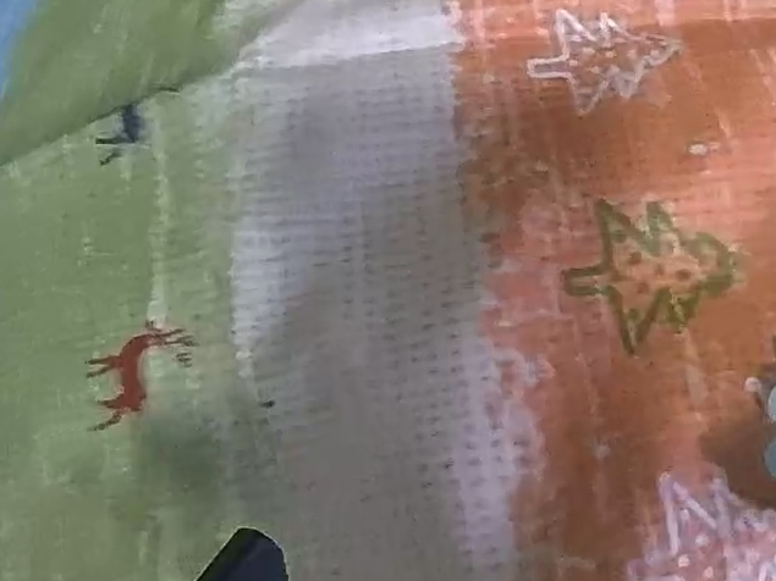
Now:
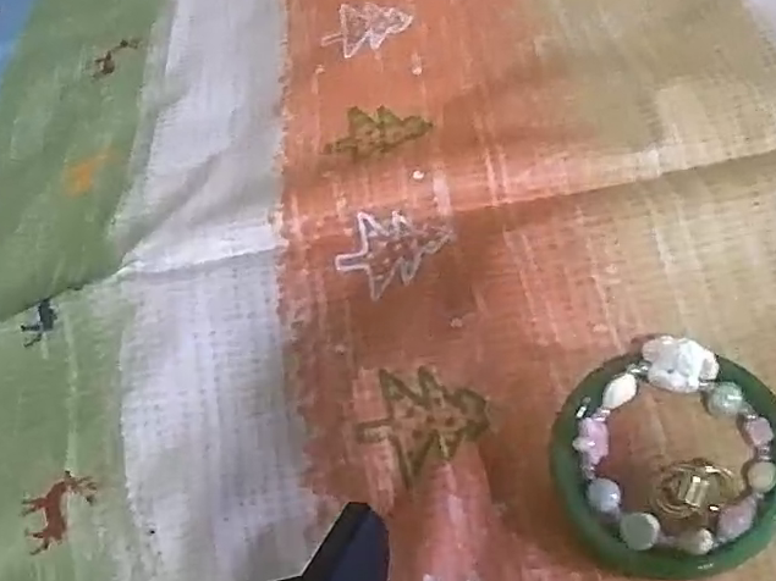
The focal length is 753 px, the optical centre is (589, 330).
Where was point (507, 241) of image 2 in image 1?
[755, 59]
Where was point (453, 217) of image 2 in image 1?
[678, 28]
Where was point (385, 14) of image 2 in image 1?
out of view
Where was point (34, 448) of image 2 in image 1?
[108, 293]
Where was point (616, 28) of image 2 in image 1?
out of view
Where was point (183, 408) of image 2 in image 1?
[319, 239]
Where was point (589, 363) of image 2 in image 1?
out of view
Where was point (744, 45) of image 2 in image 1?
out of view
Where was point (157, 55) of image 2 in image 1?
out of view
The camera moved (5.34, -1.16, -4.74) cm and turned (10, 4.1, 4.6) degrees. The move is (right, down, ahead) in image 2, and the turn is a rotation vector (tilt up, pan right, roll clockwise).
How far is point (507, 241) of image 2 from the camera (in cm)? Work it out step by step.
Match in image 1: (755, 59)
Lens distortion: too large to triangulate
Estimated depth: about 25.8 cm
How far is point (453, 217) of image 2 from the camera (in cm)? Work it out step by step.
Match in image 1: (678, 28)
Lens distortion: too large to triangulate
Estimated depth: about 26.2 cm
